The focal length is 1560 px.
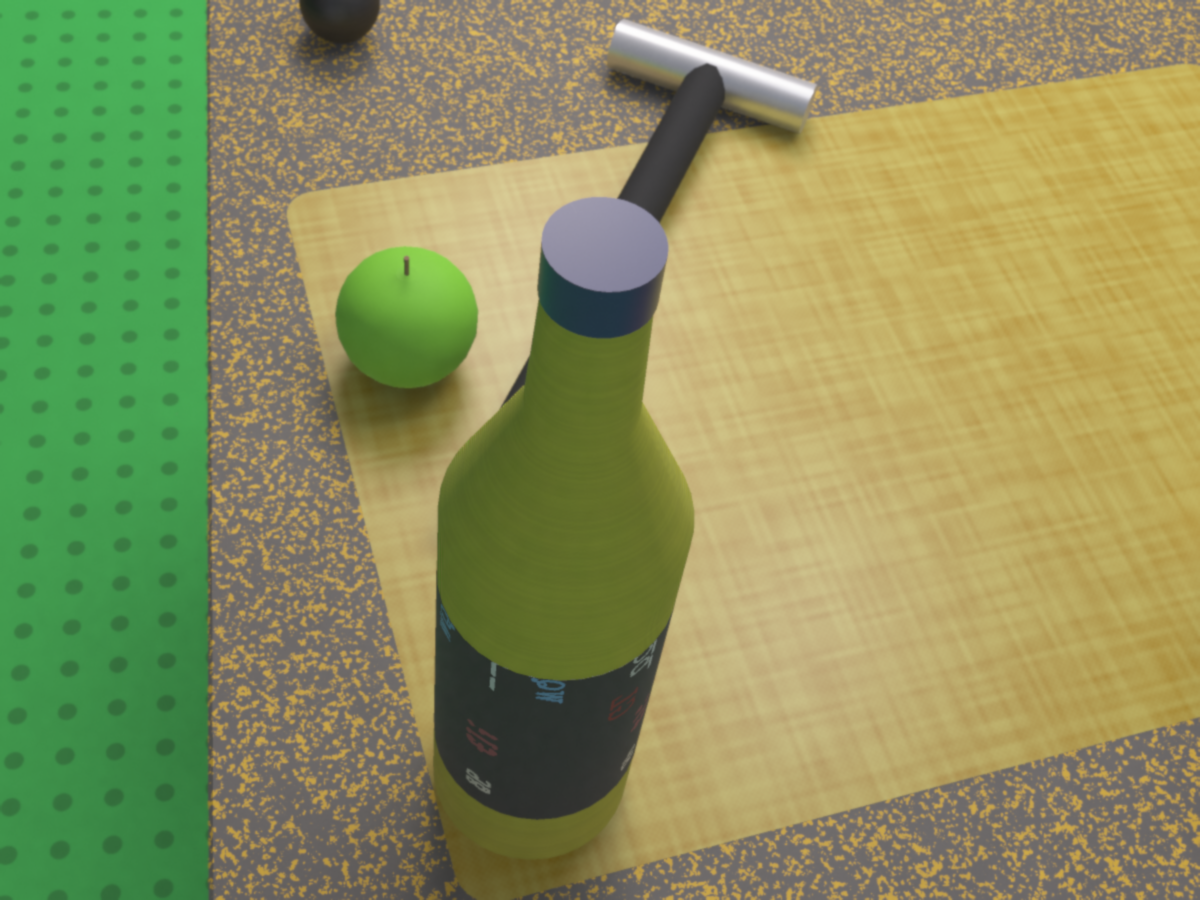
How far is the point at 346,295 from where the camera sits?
67.8 centimetres

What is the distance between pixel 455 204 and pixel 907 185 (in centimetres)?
23.7

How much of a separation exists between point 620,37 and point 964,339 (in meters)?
0.24

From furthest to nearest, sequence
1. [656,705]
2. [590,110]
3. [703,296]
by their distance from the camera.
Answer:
[590,110] → [703,296] → [656,705]

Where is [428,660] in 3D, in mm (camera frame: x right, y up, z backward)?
(-70, -86, -632)

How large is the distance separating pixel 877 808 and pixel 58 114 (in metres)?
1.32

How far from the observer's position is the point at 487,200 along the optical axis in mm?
782

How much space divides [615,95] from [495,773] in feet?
1.41

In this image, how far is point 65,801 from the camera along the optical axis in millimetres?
1211

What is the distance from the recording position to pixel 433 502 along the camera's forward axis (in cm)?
67.6

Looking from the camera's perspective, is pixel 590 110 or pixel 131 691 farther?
pixel 131 691

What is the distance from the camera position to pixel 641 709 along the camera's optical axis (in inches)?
20.64

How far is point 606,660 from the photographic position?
462 mm

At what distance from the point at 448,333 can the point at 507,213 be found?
0.412 ft

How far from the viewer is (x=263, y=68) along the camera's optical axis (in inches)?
32.36

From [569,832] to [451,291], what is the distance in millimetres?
240

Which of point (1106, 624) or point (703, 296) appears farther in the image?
point (703, 296)

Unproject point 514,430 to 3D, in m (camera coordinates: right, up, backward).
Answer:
(-0.023, 0.005, -0.418)

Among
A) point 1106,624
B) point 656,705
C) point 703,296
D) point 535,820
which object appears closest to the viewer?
point 535,820

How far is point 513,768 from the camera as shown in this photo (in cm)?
52.3

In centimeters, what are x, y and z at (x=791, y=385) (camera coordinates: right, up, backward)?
(9.0, 3.0, -73.3)

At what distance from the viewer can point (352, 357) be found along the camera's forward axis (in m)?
0.69
